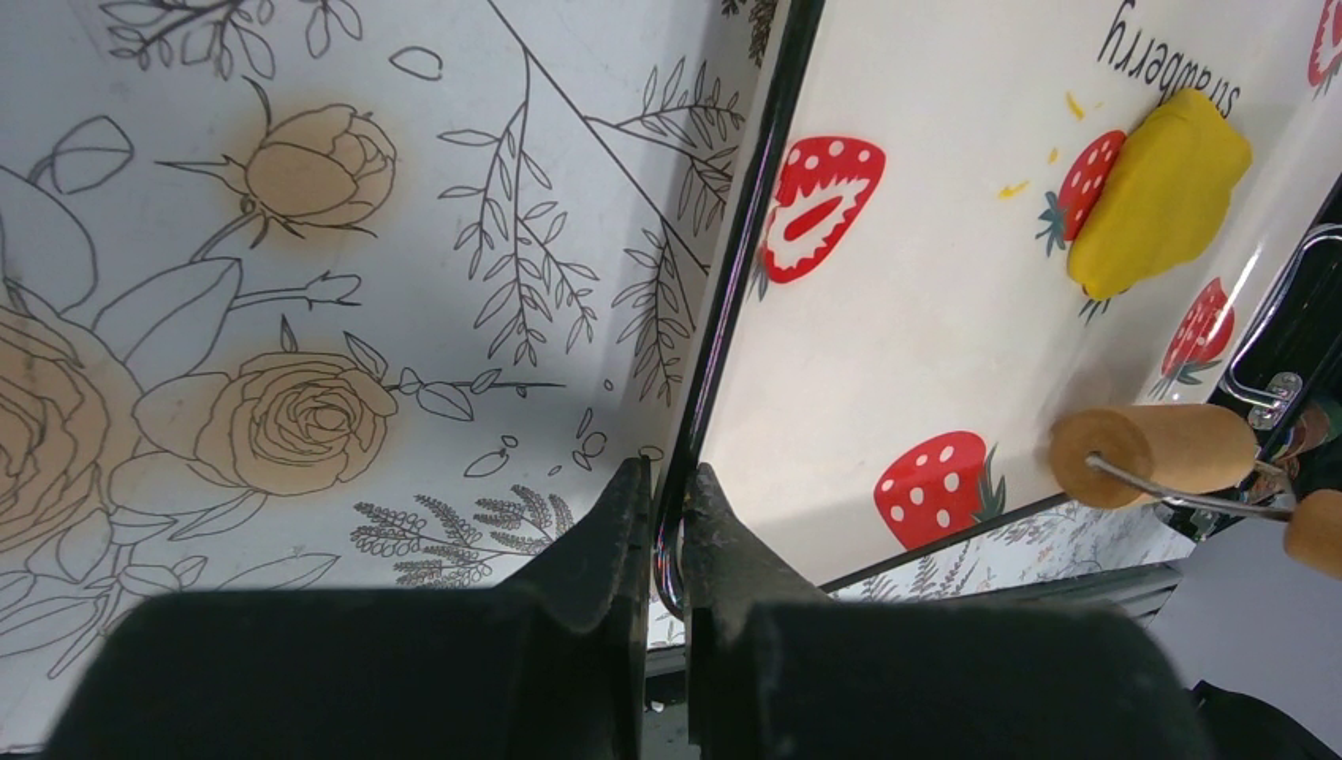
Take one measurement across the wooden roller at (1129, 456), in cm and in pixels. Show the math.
Physical span ≈ 8.2 cm
Opposite edges: (1049, 460), (1255, 451)
Span in the image = √((1255 - 1049)² + (460 - 451)²) = 206 px
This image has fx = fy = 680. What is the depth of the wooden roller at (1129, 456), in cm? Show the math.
Distance = focal length · physical span / span in the image = 680 · 8.2 / 206 = 27.1 cm
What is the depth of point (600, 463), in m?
0.148
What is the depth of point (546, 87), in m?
0.105
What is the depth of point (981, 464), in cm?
25.8
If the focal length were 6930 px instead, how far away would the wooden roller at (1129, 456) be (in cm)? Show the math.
Distance = focal length · physical span / span in the image = 6930 · 8.2 / 206 = 275.9 cm
